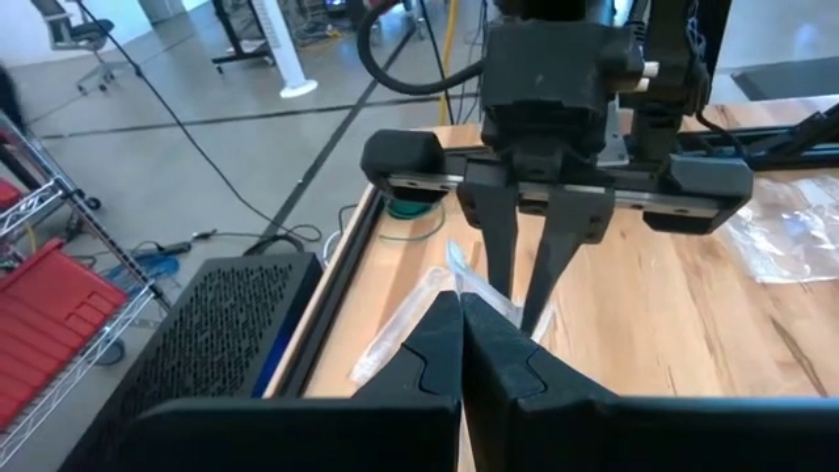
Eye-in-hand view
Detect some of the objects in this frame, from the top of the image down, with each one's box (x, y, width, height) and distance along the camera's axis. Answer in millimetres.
gray office chair: [31, 0, 103, 94], 4572 mm
white stand: [253, 0, 64, 98], 3298 mm
clear plastic bag: [726, 176, 113, 107], 437 mm
red plastic bin: [0, 177, 22, 35], 833 mm
metal wire shelf: [0, 178, 63, 61], 896 mm
red plastic bin: [0, 240, 127, 190], 962 mm
clear plastic bag: [350, 241, 207, 144], 423 mm
black perforated metal box: [60, 253, 262, 219], 701 mm
metal wire shelf: [0, 285, 155, 182], 902 mm

